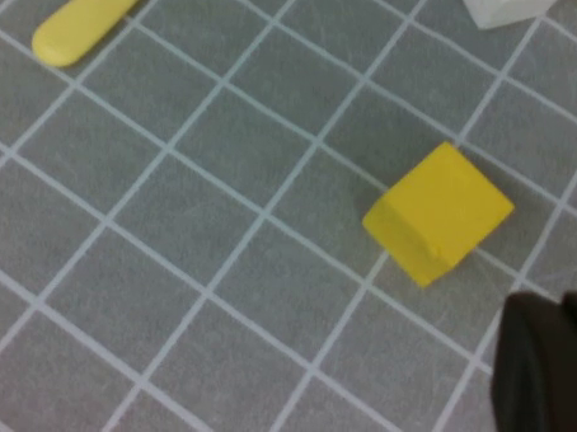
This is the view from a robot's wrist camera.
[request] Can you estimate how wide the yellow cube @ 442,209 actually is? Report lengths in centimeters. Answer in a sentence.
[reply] Side to side, the width of the yellow cube @ 442,209 is about 5.0cm.
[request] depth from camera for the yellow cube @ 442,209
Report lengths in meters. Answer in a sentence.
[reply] The yellow cube @ 442,209 appears at a camera distance of 0.302m.
